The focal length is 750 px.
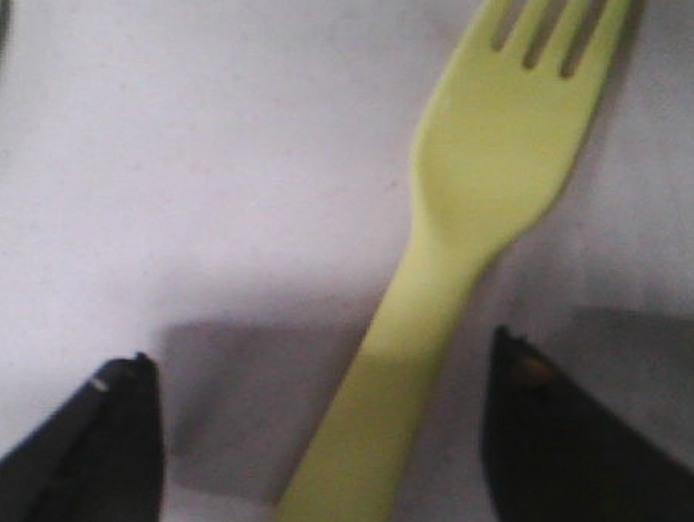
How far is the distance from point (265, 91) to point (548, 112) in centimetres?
4.9

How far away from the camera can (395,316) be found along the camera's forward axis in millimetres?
126

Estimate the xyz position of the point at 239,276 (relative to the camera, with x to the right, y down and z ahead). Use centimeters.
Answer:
(-2.0, 0.3, 13.7)

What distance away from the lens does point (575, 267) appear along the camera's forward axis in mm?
127

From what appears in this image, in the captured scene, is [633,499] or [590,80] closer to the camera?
[633,499]

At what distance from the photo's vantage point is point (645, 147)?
12.2 centimetres

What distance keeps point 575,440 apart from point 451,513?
0.124ft

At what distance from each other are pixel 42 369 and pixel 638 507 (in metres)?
0.10

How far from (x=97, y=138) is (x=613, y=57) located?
0.09 meters

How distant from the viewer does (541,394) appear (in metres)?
0.11

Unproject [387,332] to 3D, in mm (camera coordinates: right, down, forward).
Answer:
(7, 12, 126)

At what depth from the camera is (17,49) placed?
5.37 inches

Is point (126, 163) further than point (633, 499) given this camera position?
Yes

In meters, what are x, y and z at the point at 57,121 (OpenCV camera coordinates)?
(-0.054, -0.026, 0.137)

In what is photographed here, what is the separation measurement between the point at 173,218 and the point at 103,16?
0.131ft

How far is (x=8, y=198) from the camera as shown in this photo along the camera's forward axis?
0.452 ft

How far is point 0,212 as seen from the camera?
5.43 inches

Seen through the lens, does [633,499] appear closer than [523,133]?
Yes

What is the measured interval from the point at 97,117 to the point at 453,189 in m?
0.07

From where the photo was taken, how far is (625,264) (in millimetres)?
124

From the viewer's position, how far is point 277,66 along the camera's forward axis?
0.442ft
